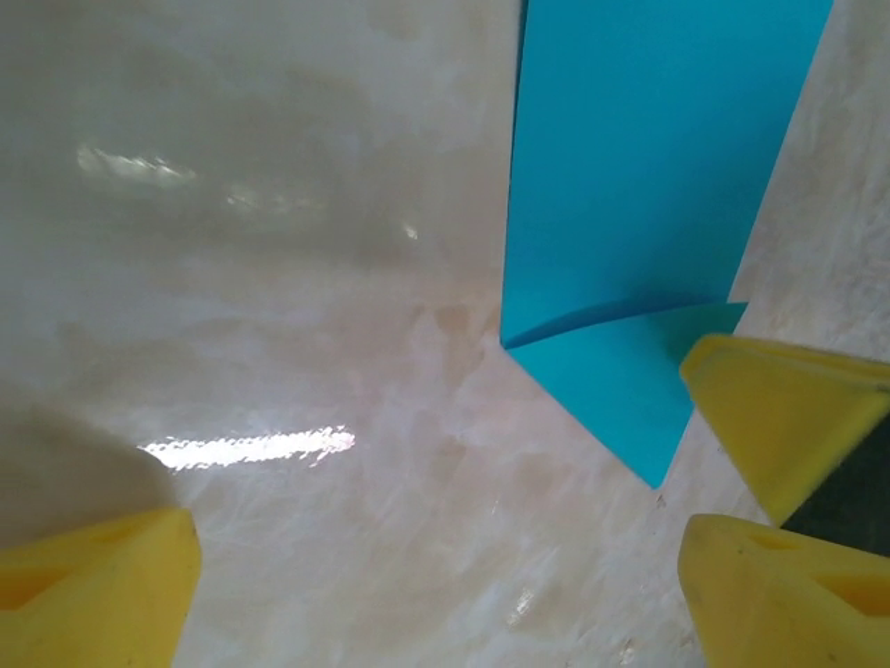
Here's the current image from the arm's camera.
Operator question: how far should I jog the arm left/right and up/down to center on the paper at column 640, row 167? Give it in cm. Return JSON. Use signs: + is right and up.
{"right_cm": 5.6, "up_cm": 4.8}
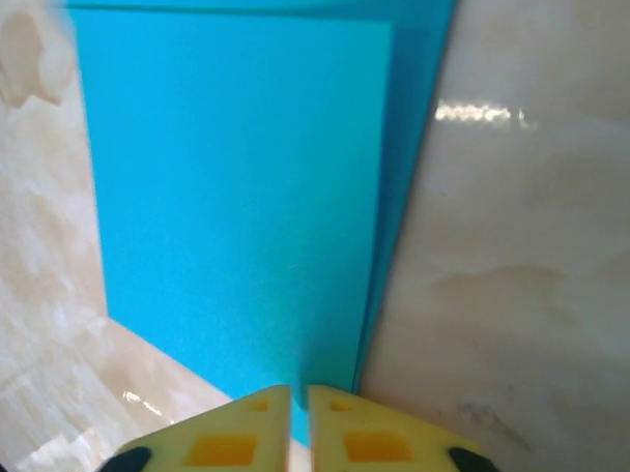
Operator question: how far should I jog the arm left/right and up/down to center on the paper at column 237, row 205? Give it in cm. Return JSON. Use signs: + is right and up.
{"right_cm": -1.4, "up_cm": 4.2}
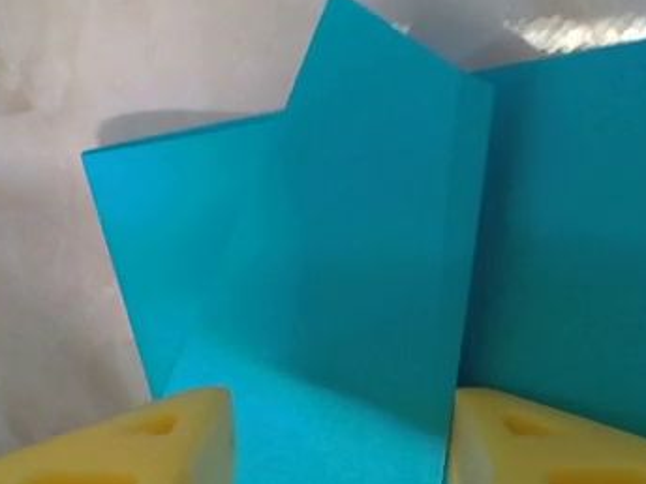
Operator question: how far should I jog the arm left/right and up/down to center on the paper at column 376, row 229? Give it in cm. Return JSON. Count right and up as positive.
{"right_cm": 0.4, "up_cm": 2.2}
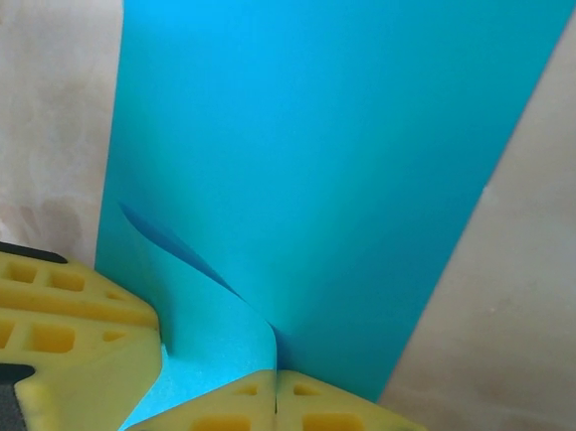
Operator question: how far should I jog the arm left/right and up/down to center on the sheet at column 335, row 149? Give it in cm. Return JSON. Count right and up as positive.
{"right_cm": 1.2, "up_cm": 5.5}
